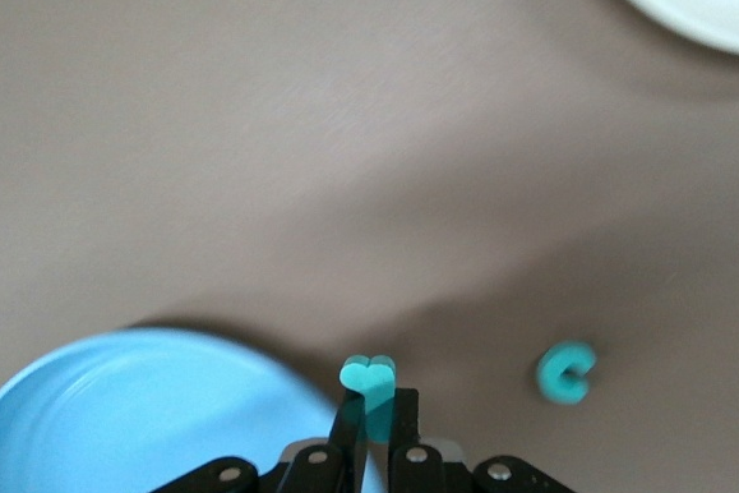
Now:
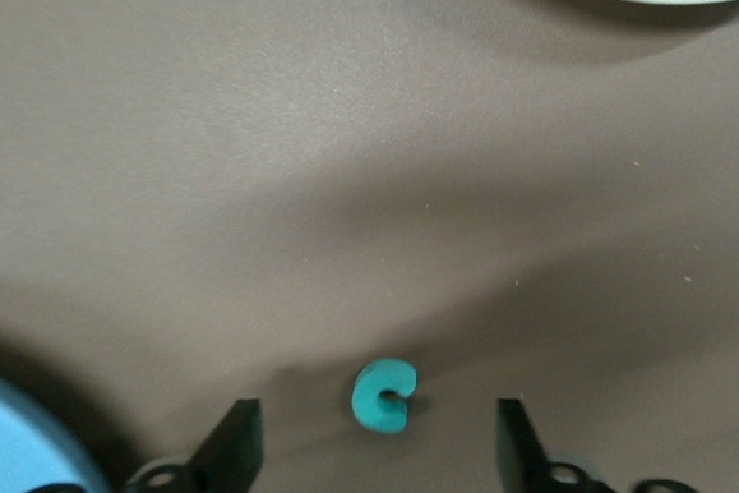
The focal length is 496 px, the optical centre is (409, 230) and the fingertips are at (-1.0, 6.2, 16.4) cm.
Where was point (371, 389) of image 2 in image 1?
[555, 369]
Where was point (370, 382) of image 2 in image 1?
[555, 363]
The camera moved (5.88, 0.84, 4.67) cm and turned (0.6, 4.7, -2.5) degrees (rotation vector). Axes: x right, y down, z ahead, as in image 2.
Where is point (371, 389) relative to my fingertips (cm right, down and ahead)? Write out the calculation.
Match in image 1: (555, 369)
Lens distortion: small
With the camera's turn undone = (555, 369) rotated by (-0.6, -4.7, 2.5) degrees = (506, 377)
Parallax in x = 506 - 371 = 135 px
Pixels from centre = 506 - 409 = 97 px
Depth = (focal length * move right - pixels from centre * move ahead) / parallax = (496 * 5.88 - 97 * 4.67) / 135 = (2916.48 - 452.99) / 135 = 2463.49 / 135 = 18.2 cm
Right of the camera = (x - centre x) * depth / focal length = (371 - 409) * 18.2 / 496 = -1.4 cm
Down from the camera = (y - centre y) * depth / focal length = (389 - 230) * 18.2 / 496 = 5.8 cm
From the fingertips = (right, down, depth) - fingertips = (-1.4, 5.8, 18.2) - (-1.0, 6.2, 16.4) = (-0.4, -0.4, 1.8) cm
Between the fingers? no
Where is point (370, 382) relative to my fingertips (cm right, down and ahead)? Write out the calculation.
Match in image 1: (555, 363)
Lens distortion: small
With the camera's turn undone = (555, 363) rotated by (-0.6, -4.7, 2.5) degrees = (506, 371)
Parallax in x = 506 - 370 = 136 px
Pixels from centre = 506 - 409 = 97 px
Depth = (focal length * move right - pixels from centre * move ahead) / parallax = (496 * 5.88 - 97 * 4.67) / 136 = (2916.48 - 452.99) / 136 = 2463.49 / 136 = 18.1 cm
Right of the camera = (x - centre x) * depth / focal length = (370 - 409) * 18.1 / 496 = -1.4 cm
Down from the camera = (y - centre y) * depth / focal length = (382 - 230) * 18.1 / 496 = 5.5 cm
From the fingertips = (right, down, depth) - fingertips = (-1.4, 5.5, 18.1) - (-1.0, 6.2, 16.4) = (-0.4, -0.7, 1.7) cm
Between the fingers? no
